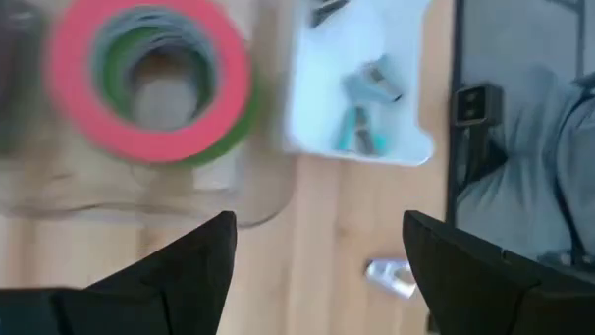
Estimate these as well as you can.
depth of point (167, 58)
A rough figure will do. roughly 269 millimetres
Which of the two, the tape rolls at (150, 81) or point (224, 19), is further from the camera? the tape rolls at (150, 81)
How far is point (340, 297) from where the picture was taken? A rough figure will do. roughly 322 millimetres
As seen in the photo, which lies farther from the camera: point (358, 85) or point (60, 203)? point (358, 85)
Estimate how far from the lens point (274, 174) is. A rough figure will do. roughly 300 millimetres
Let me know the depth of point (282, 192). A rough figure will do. roughly 303 millimetres
